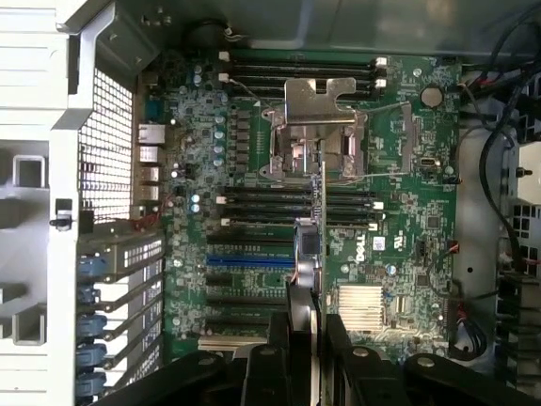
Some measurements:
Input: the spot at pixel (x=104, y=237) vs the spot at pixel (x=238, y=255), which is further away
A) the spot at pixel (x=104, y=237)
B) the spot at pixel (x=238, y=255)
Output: B
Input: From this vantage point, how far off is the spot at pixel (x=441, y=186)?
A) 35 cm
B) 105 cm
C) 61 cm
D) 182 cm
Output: A
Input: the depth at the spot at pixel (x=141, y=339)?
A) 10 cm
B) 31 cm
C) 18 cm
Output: B
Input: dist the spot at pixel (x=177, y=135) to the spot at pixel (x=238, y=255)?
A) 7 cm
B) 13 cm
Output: B
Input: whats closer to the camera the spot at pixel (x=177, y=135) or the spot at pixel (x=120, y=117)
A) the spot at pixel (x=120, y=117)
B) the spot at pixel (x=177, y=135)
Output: A
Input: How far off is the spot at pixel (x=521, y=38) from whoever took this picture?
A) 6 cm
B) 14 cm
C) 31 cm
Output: C
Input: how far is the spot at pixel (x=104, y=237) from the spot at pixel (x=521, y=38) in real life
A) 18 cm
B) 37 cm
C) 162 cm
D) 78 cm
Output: B
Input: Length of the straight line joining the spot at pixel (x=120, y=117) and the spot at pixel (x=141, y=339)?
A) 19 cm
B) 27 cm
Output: A
